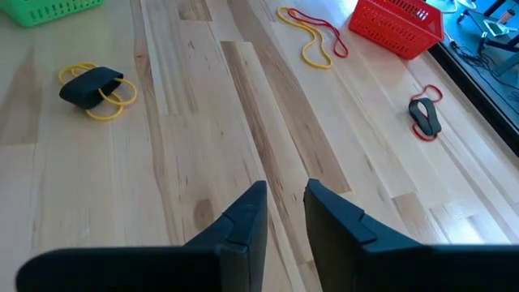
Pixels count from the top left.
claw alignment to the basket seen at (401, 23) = Right by 203 mm, up by 91 mm.
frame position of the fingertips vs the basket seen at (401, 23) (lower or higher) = Lower.
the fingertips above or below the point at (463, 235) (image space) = Above.
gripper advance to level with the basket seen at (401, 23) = 355 mm.
